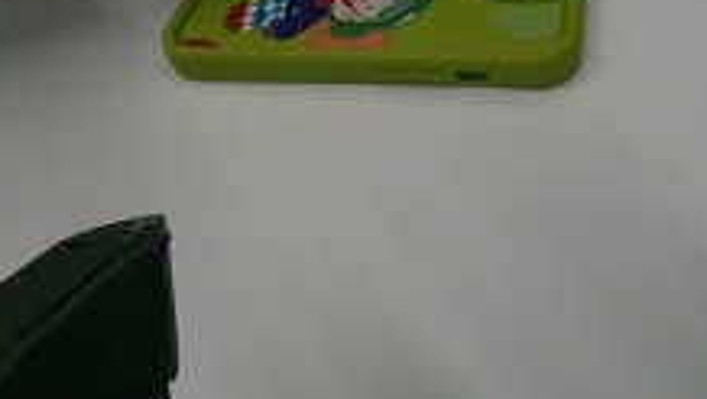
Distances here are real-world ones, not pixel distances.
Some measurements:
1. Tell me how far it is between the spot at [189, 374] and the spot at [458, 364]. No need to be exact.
Around 3 inches.
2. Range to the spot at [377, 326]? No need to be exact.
Around 7 inches.
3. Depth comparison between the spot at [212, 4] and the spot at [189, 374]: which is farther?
The spot at [212, 4].
